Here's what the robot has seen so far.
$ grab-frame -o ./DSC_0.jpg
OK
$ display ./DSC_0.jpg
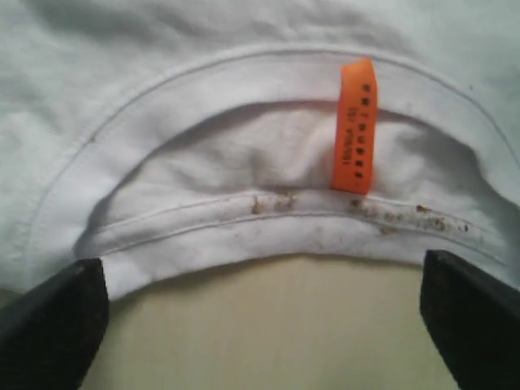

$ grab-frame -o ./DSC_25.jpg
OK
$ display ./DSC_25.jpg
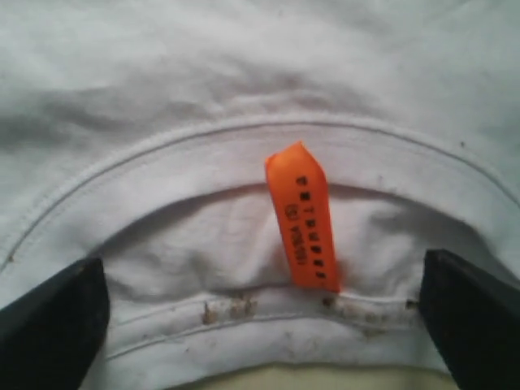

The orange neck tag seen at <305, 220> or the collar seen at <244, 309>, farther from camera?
collar
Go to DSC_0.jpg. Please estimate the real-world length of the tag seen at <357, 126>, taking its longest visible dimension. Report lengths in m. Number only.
0.047
